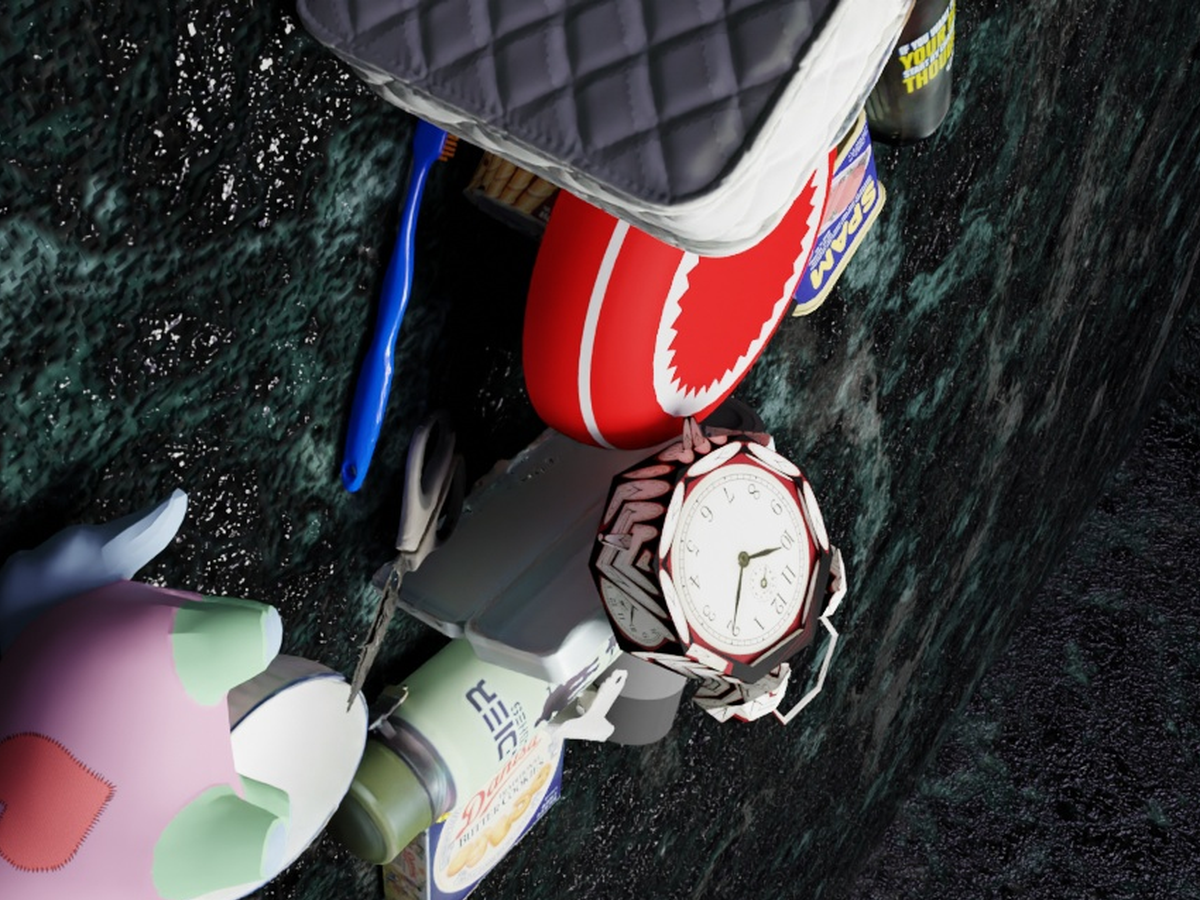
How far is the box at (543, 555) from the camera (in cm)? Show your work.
Opposite edges: (564, 435), (487, 662)
True size across the line of sight ≈ 12.8 cm
Size in the image = √((564 − 487)² + (662 − 435)²) = 240 px
Focal length ≈ 1300 px
Depth = focal length × true size ÷ size in the image = 1300 × 12.8 ÷ 240 = 69.3 cm
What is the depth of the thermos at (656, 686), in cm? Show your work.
Opposite edges: (737, 398), (629, 744)
True size across the line of sight ≈ 24.6 cm
Size in the image = √((737 − 629)² + (744 − 398)²) = 362 px
Depth = focal length × true size ÷ size in the image = 1300 × 24.6 ÷ 362 = 88.3 cm
